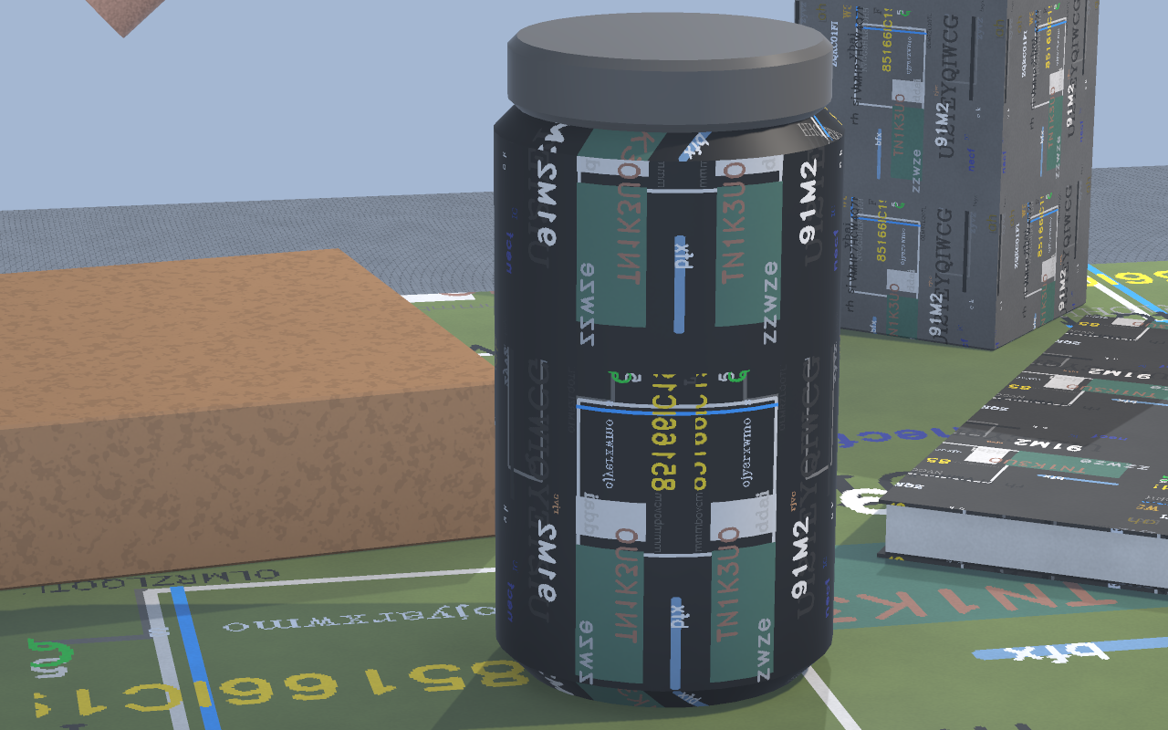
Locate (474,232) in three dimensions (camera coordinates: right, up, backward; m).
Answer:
(-0.179, 0.218, -5.214)

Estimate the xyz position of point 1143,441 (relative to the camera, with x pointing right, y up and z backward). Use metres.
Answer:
(0.147, -0.020, -0.832)

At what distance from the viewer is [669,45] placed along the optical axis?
2.188 feet

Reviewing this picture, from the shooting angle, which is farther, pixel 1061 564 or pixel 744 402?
pixel 1061 564

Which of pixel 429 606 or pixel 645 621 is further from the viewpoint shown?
pixel 429 606

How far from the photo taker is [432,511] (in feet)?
2.599

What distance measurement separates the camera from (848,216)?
0.997 m

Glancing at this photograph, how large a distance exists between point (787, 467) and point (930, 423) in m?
0.234

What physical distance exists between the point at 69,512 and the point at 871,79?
1.087ft

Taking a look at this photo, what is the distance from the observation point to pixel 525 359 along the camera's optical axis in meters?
0.675

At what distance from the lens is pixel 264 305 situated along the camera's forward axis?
2.838 ft

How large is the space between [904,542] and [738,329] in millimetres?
142

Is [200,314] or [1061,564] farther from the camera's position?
[200,314]

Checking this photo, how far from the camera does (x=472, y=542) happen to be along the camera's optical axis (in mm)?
796

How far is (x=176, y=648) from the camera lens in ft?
2.364

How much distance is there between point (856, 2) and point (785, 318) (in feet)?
1.090

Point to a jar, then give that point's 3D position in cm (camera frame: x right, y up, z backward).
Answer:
[667, 355], at (1.7, 0.2, -65.9)

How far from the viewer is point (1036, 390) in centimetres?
88.1
